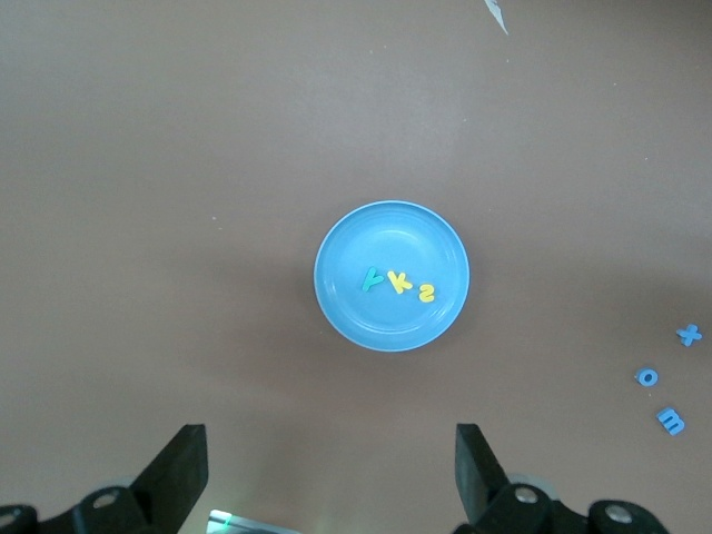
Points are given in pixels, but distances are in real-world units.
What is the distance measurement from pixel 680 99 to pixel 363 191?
1.337 ft

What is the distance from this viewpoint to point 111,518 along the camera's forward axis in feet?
0.32

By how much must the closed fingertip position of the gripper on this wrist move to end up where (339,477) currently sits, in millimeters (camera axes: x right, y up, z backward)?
(-19, -243, -471)

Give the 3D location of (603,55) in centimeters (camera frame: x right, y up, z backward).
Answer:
(29.8, 26.4, -52.1)

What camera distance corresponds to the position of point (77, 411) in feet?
2.05

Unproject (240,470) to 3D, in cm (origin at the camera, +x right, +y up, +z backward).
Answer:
(-17.6, -29.4, -63.7)

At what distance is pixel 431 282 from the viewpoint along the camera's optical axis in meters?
0.57

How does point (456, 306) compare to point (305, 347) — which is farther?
point (305, 347)

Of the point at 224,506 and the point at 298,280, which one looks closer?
the point at 298,280

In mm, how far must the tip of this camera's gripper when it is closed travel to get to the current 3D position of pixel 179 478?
57

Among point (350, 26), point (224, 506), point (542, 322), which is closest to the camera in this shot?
point (350, 26)

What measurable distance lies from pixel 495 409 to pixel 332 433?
0.775ft

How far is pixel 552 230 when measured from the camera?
0.56m

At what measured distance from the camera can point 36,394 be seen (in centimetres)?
62.0

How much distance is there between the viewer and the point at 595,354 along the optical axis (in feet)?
1.94

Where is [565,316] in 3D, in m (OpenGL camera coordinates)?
(0.280, -0.061, -0.582)

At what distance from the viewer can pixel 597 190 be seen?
55.0cm

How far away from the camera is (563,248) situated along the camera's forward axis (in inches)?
22.25

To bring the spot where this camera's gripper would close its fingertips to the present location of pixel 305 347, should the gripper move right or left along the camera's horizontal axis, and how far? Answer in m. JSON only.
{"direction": "left", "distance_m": 0.065}

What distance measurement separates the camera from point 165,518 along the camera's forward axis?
0.389ft

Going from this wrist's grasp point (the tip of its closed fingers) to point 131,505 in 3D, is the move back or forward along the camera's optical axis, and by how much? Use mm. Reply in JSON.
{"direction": "back", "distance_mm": 62}

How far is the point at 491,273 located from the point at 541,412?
0.22 meters

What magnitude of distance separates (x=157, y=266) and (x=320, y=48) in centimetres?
35.5

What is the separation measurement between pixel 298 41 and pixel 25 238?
45.0cm

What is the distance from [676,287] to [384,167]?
0.42 m

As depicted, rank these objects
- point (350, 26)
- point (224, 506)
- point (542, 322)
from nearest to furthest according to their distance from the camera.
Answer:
point (350, 26) < point (542, 322) < point (224, 506)
